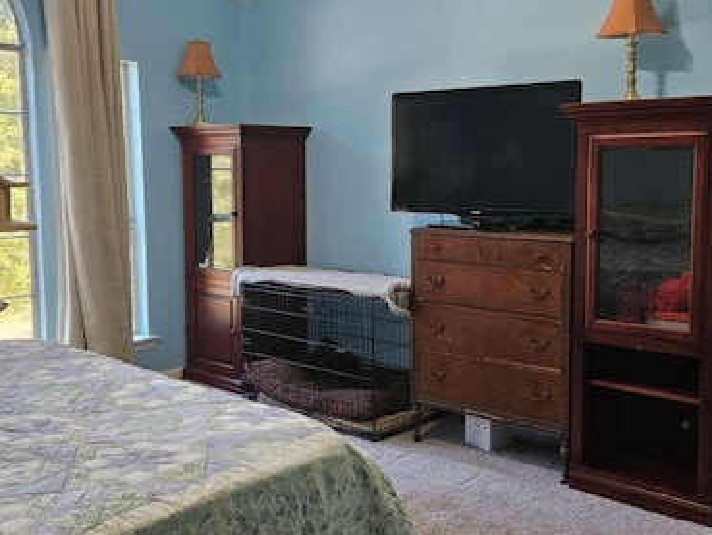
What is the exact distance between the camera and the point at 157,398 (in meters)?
2.18

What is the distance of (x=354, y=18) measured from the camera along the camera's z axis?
4.49 m

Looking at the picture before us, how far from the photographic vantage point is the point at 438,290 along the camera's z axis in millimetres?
3664

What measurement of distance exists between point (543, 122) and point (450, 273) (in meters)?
0.79

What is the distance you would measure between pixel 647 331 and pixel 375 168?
190 centimetres

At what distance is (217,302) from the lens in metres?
4.70

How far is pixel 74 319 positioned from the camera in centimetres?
418

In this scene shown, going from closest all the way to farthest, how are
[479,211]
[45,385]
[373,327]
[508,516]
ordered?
[45,385] → [508,516] → [479,211] → [373,327]

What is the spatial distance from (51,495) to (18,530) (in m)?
0.15

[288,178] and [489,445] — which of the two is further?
[288,178]

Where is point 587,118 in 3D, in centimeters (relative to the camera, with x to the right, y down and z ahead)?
(91, -58, 310)

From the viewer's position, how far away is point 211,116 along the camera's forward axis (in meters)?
5.00

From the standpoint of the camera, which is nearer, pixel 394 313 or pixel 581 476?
pixel 581 476

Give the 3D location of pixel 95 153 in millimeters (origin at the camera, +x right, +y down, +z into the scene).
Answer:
(-1382, -606, 4178)

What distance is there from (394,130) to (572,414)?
5.43ft

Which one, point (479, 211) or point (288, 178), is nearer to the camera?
point (479, 211)

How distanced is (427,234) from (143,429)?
2.01m

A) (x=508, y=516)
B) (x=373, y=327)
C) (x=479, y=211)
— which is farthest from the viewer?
(x=373, y=327)

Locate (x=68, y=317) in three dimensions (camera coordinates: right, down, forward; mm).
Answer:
(-1524, 263, 4199)

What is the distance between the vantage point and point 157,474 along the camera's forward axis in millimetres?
1651

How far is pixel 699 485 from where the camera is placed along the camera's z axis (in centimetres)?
300

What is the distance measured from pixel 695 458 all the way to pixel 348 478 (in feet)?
6.90

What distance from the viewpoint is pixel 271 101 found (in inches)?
196
